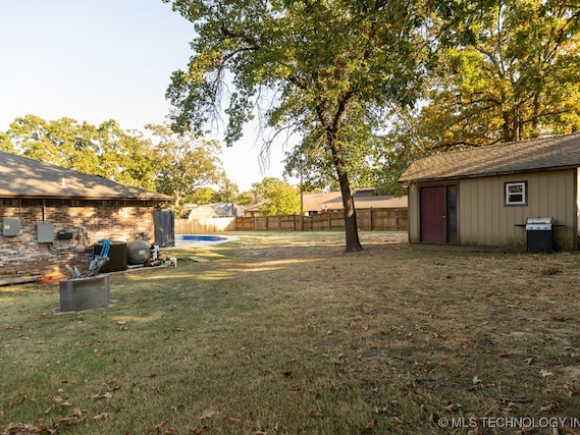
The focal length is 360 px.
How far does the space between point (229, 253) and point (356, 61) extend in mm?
10799

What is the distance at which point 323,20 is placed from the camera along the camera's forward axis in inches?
244

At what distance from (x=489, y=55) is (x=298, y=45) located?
37.8 ft

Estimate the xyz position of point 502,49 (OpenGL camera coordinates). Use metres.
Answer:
(8.78, 6.95, -14.55)

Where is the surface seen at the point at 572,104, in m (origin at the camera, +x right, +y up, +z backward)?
(11.65, 4.66, -14.43)

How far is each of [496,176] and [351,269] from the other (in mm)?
5971

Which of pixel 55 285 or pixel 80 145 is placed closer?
pixel 55 285

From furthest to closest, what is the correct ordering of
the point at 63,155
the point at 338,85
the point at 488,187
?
1. the point at 63,155
2. the point at 488,187
3. the point at 338,85

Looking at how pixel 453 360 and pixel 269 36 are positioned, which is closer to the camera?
pixel 453 360

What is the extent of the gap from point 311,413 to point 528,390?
1682 mm

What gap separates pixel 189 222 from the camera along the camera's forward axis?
35.8 m

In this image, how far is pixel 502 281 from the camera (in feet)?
21.9

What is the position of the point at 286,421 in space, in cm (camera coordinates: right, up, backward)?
(-2, -149, -260)

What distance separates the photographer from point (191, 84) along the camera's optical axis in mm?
11961

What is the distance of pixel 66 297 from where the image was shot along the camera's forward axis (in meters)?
6.59

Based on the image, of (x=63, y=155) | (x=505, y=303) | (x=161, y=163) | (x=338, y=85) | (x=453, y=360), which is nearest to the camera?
(x=453, y=360)

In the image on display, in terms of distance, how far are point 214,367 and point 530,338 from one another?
3329 mm

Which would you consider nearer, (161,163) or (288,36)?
(288,36)

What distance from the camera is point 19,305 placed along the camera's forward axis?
24.6 ft

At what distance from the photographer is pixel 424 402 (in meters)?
2.67

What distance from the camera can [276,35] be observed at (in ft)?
34.5

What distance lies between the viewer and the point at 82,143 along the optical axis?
30237 millimetres

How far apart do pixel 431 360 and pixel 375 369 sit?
567 mm
